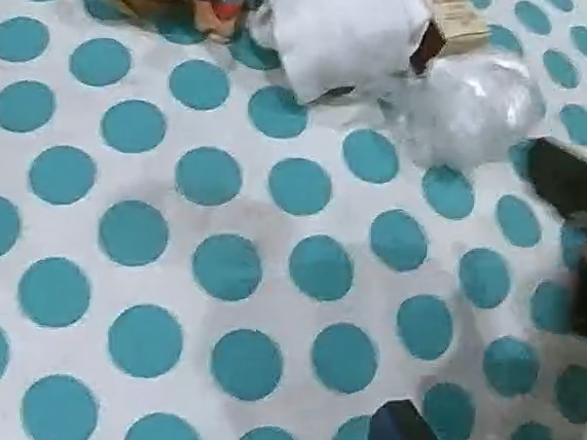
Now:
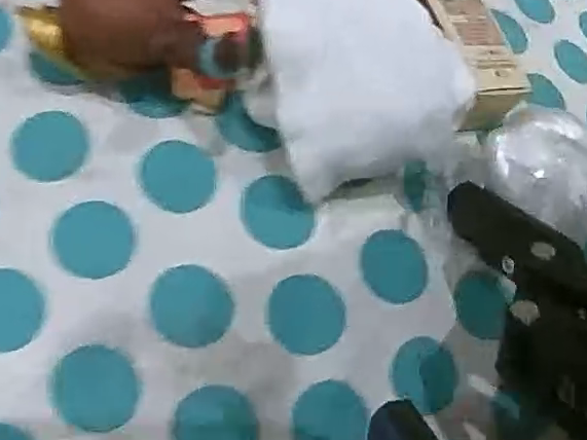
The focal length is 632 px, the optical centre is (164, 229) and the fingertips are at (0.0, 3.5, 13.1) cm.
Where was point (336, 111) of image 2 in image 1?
[320, 32]
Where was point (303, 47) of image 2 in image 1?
out of view
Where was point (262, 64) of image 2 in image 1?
[264, 1]
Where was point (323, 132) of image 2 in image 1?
[309, 46]
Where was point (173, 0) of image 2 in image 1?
out of view
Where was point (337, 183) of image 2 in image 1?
[323, 90]
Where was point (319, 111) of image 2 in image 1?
[307, 32]
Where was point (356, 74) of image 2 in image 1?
[335, 6]
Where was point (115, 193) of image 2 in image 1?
[151, 95]
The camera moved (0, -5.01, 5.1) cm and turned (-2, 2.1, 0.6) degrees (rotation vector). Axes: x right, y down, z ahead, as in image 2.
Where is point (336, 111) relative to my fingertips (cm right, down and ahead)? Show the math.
Match in image 1: (320, 32)
Lens distortion: too large to triangulate
Estimated depth: about 17.0 cm
Right of the camera: about 4.8 cm
Down from the camera: about -3.3 cm
From the fingertips = (right, down, depth) - fingertips = (4.8, -3.3, 17.0) - (0.0, 3.5, 13.1) = (4.8, -6.8, 3.9) cm
Would the fingertips close on that exact spot? no
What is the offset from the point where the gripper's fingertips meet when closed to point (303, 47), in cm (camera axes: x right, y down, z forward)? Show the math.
Match in image 1: out of view, so can't triangulate
Estimated depth: about 17.3 cm
Right of the camera: about 4.0 cm
Down from the camera: about -5.2 cm
From the fingertips = (right, down, depth) - fingertips = (4.0, -5.2, 17.3) - (0.0, 3.5, 13.1) = (4.0, -8.7, 4.2) cm
Would the fingertips close on that exact spot? no
